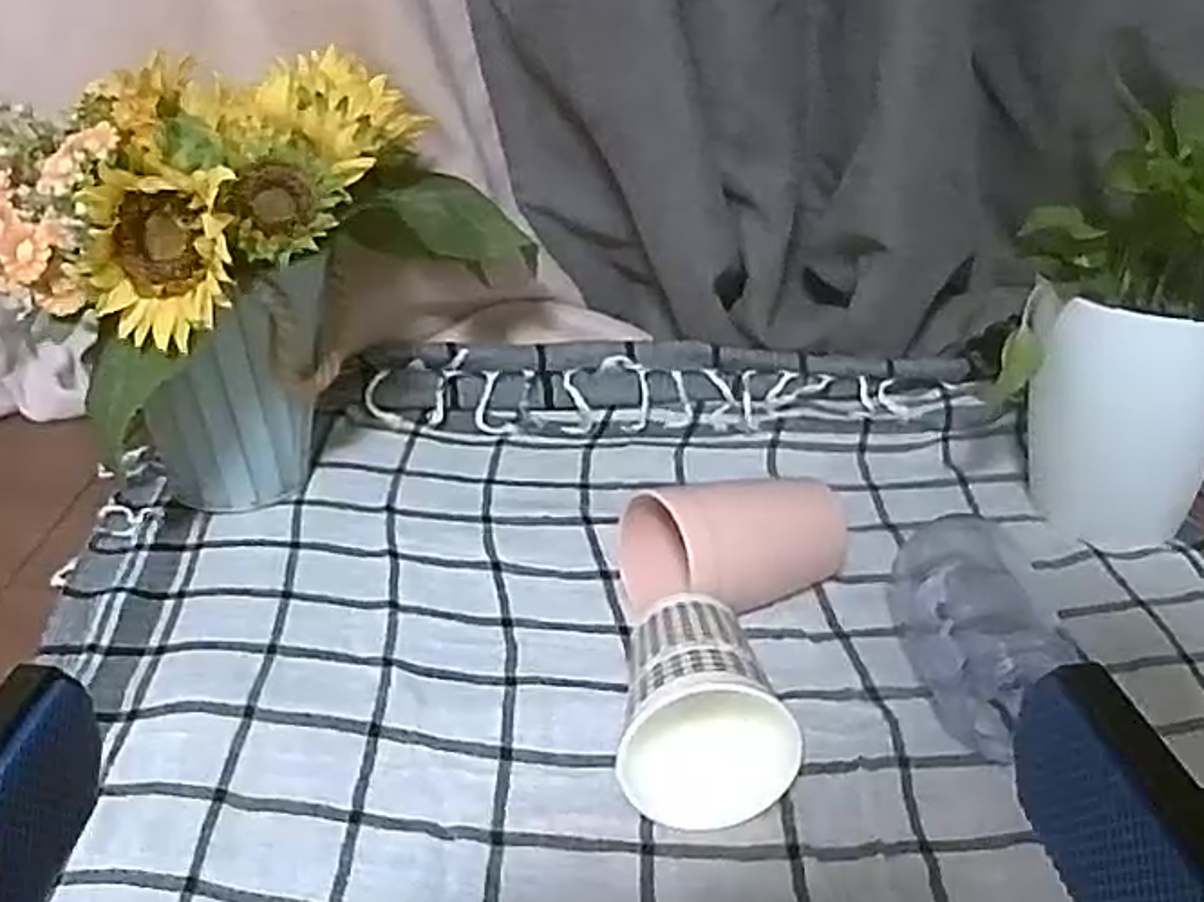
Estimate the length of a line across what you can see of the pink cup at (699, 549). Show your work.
Physical size ≈ 12.3 cm
Edges: (618, 558), (847, 535)
Size in the image = √((847 − 618)² + (558 − 535)²) = 230 px
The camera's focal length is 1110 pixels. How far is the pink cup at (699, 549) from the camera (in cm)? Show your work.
Distance from the camera = focal length × physical size / size in the image = 1110 × 12.3 / 230 = 59.4 cm
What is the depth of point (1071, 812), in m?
0.092
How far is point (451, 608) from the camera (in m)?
0.579
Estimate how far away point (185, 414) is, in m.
0.641
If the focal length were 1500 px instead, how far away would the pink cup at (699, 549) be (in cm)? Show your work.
Distance from the camera = focal length × physical size / size in the image = 1500 × 12.3 / 230 = 80.2 cm
